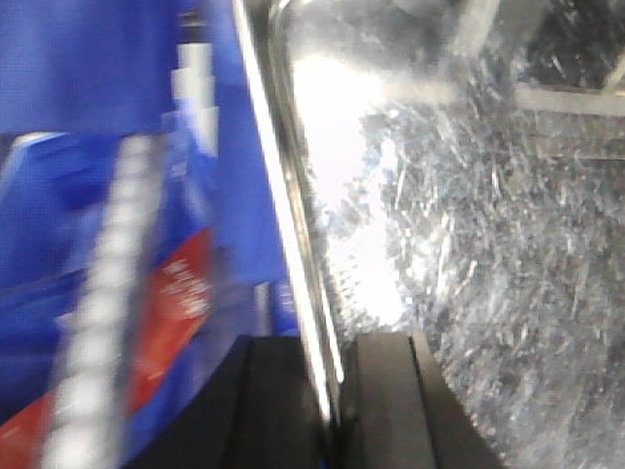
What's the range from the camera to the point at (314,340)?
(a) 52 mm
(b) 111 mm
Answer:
b
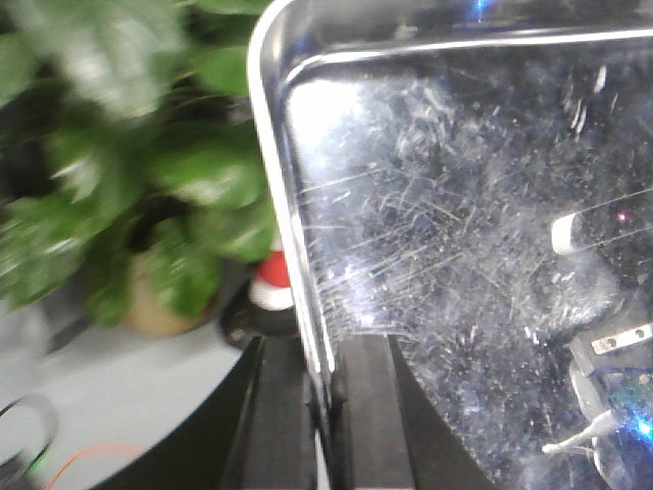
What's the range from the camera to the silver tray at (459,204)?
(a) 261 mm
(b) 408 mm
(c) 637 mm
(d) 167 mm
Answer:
d
